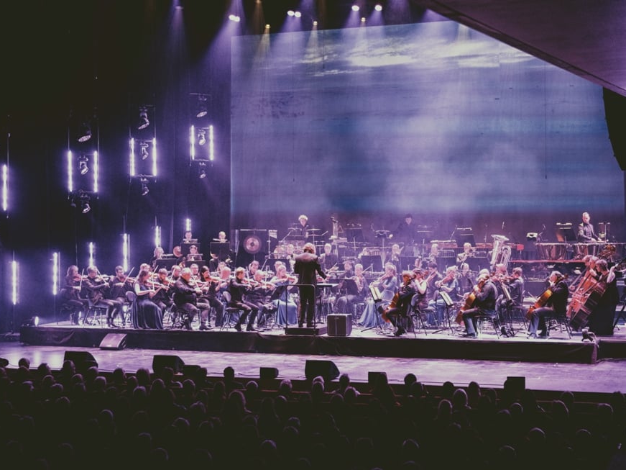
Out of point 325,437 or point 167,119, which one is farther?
point 167,119

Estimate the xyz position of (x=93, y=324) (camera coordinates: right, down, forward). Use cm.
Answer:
(-454, 185, 1635)

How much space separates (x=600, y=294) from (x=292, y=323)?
6040 millimetres

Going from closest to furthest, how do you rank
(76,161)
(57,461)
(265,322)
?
(57,461) → (265,322) → (76,161)

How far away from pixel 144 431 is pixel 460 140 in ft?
51.4

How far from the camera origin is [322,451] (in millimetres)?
4566

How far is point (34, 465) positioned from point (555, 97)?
1699cm

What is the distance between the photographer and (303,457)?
4.61 meters

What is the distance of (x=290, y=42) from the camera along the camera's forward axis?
20493mm

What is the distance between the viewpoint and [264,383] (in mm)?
8007

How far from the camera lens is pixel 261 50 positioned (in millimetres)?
20518

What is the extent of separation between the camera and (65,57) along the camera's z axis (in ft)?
52.0

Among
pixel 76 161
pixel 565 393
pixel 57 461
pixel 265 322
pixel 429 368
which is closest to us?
pixel 57 461

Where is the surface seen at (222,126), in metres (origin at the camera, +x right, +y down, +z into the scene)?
(-2.36, -2.83, 20.52)

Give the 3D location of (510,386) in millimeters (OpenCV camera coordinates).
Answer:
(1721, 1314, 6827)

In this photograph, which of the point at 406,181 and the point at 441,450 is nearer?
the point at 441,450

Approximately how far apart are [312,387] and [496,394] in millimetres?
1653

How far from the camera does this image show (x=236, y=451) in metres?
4.69

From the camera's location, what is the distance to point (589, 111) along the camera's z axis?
18.6m

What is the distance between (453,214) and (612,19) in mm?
15297

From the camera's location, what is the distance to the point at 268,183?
2072 centimetres

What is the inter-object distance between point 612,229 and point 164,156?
1087 centimetres

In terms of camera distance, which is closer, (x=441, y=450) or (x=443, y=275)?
(x=441, y=450)
